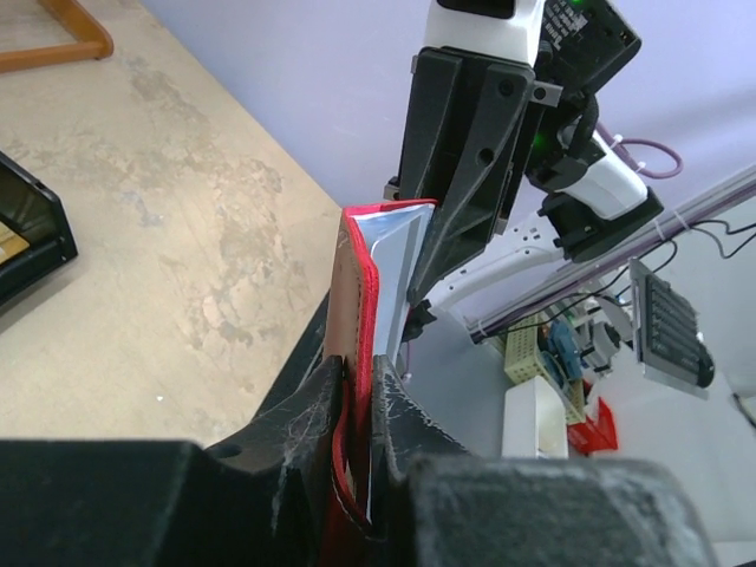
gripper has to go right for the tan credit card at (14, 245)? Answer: no
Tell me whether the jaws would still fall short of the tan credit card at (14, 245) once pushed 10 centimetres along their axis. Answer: yes
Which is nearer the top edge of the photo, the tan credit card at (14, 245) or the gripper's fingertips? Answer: the tan credit card at (14, 245)
